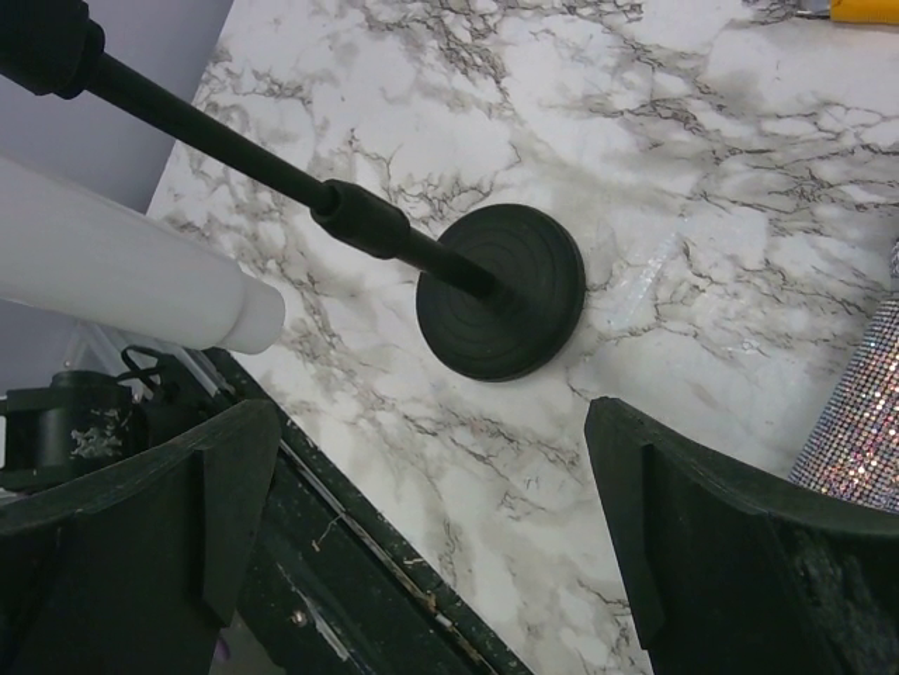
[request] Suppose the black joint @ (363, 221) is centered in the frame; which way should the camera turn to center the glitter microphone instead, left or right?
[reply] right
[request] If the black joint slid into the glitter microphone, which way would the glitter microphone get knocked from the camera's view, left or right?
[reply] right
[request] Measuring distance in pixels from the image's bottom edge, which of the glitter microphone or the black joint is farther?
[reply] the black joint
